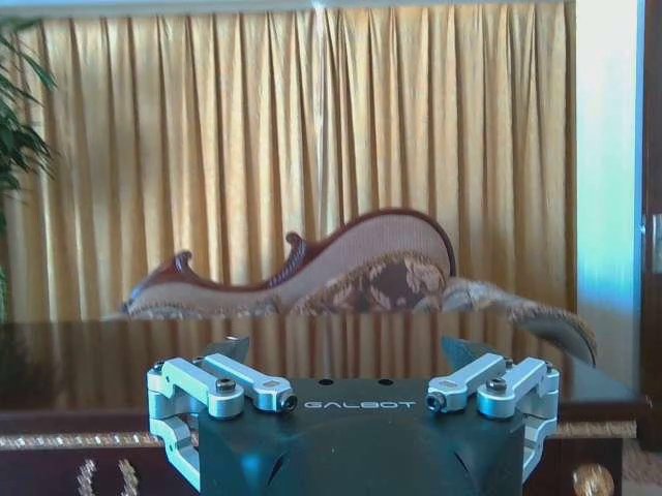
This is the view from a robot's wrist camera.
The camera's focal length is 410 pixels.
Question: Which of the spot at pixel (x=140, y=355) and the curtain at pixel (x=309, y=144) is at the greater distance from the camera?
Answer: the curtain at pixel (x=309, y=144)

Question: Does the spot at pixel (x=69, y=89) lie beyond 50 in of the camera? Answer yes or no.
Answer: yes

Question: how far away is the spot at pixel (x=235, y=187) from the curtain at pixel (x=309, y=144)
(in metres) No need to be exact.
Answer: approximately 0.54 m

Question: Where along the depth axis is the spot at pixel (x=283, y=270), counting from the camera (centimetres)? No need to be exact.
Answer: approximately 206 cm

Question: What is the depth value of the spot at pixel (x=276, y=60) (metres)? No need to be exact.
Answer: approximately 2.51 m

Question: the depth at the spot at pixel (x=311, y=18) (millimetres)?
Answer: approximately 2490 mm

